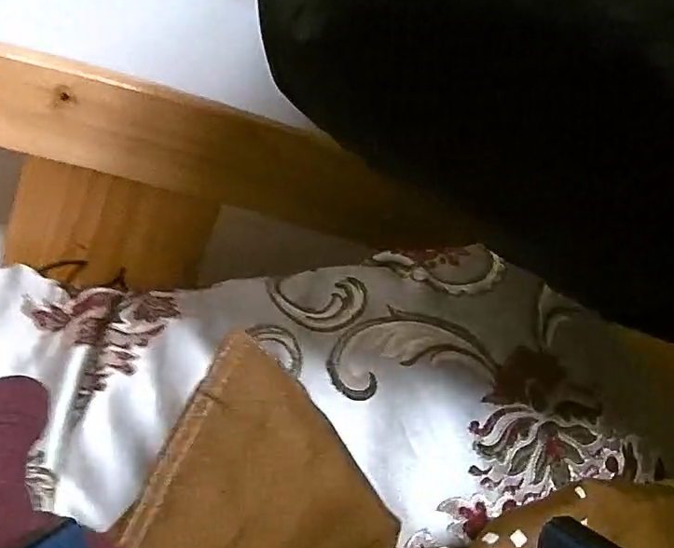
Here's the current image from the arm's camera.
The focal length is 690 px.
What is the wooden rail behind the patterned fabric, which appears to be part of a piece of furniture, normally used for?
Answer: Such a rail normally serves to support or strengthen the frame of a piece of furniture.
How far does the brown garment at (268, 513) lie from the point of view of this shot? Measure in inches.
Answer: Approx. 7.8 inches
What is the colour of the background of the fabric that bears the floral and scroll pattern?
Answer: The background of the patterned fabric is white.
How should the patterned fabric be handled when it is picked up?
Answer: Grip it gently, without snagging the pattern.
